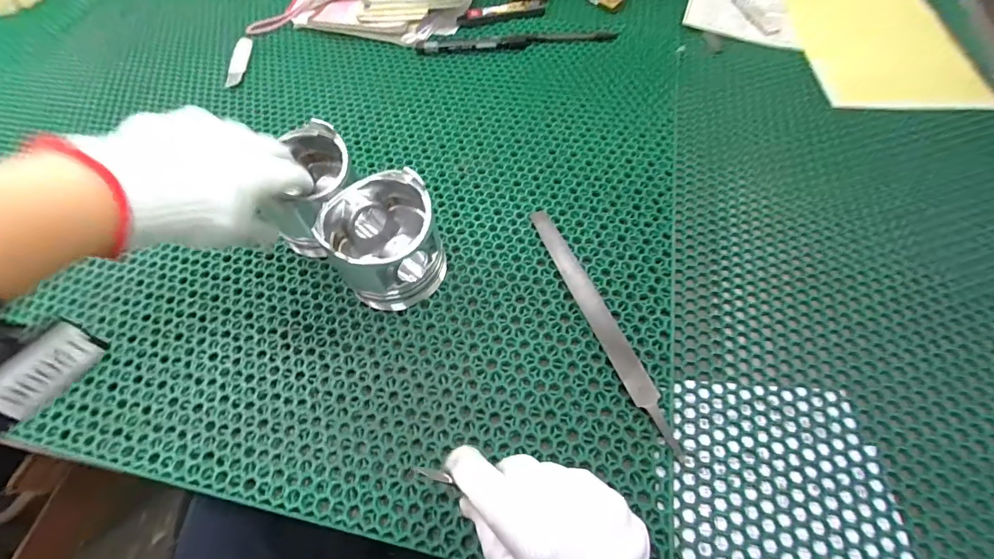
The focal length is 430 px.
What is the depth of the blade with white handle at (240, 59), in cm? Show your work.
Endpoints: (246, 37), (231, 88)
Physical size ≈ 7.3 cm
Size in the image = √((246 − 231)² + (88 − 37)²) = 53 px
Distance from the camera = focal length × physical size ÷ size in the image = 430 × 7.3 ÷ 53 = 59.2 cm
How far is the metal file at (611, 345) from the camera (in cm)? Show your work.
Endpoints: (536, 211), (684, 461)
Physical size ≈ 24.6 cm
Size in the image = √((684 − 536)² + (461 − 211)²) = 291 px
Distance from the camera = focal length × physical size ÷ size in the image = 430 × 24.6 ÷ 291 = 36.4 cm
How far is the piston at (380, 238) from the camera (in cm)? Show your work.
Endpoints: (353, 182), (419, 302)
Physical size ≈ 11.7 cm
Size in the image = √((419 − 353)² + (302 − 182)²) = 137 px
Distance from the camera = focal length × physical size ÷ size in the image = 430 × 11.7 ÷ 137 = 36.7 cm
